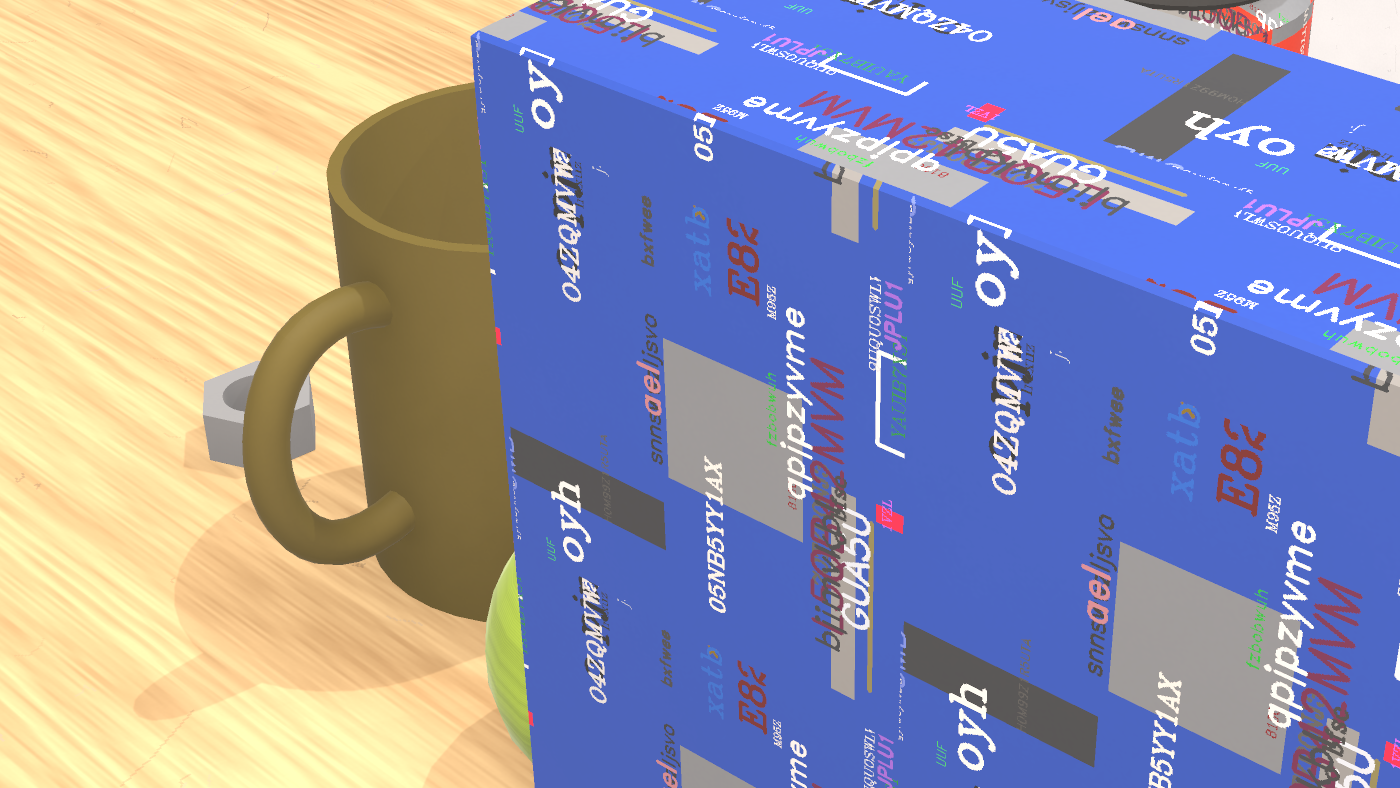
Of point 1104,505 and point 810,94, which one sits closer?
point 1104,505

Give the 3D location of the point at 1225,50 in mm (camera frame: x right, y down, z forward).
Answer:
(68, -45, 329)

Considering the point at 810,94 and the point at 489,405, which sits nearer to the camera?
the point at 810,94

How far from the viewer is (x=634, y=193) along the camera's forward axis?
1.090ft

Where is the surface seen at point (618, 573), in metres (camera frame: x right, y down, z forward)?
(-0.012, 0.026, 0.373)

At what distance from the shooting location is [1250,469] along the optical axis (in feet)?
0.927

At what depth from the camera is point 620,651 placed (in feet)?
1.252

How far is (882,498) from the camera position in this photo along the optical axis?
1.070 feet

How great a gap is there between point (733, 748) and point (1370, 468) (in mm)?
130

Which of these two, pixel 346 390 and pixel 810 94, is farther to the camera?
pixel 346 390

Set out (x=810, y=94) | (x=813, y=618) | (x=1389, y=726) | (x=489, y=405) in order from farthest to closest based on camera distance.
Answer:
(x=489, y=405) > (x=813, y=618) > (x=810, y=94) > (x=1389, y=726)

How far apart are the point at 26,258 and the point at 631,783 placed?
14.44 inches

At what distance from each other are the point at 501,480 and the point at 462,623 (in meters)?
0.041

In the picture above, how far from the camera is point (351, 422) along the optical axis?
0.630 metres

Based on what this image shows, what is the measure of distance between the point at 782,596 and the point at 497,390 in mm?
187

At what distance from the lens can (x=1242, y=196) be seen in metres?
0.297

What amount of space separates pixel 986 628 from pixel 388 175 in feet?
0.905

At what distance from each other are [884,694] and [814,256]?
0.066 metres

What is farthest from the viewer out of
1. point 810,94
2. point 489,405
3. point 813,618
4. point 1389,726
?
point 489,405

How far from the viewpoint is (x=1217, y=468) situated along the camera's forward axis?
28.6 cm

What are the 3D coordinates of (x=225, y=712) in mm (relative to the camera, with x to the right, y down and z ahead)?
(-101, 68, 539)

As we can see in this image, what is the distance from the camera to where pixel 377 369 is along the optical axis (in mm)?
539

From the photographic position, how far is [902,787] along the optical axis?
13.79 inches
